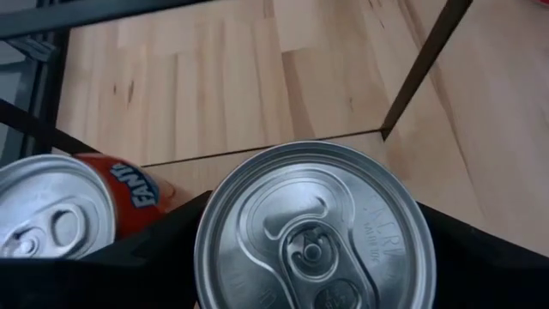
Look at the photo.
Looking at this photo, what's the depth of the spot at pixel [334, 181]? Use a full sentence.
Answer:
Measured from the camera, the spot at pixel [334, 181] is 2.9 in away.
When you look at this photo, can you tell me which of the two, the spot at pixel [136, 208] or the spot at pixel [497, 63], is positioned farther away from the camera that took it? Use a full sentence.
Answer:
Of the spot at pixel [136, 208] and the spot at pixel [497, 63], the camera is farther from the spot at pixel [497, 63].
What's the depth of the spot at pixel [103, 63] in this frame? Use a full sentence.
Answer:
The distance between the lens and the spot at pixel [103, 63] is 11.8 in.
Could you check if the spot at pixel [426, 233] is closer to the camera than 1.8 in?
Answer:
No
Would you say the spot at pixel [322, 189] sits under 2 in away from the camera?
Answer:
No
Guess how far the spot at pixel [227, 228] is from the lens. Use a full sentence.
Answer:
In camera coordinates, the spot at pixel [227, 228] has a depth of 2.8 in.
